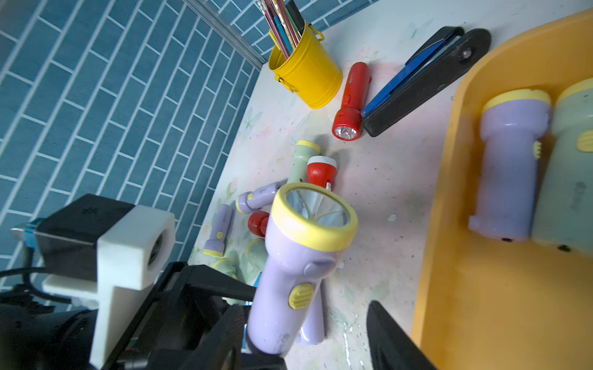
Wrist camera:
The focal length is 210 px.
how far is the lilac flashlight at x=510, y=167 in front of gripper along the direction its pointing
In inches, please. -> Only counting the approach direction, the lilac flashlight at x=510, y=167 is forward of the fingertip plane by 4.2 in.
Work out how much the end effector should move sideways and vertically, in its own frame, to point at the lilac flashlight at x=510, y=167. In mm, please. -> The alignment correction needed for the lilac flashlight at x=510, y=167 in the tool frame is 180 mm right and 26 mm up.
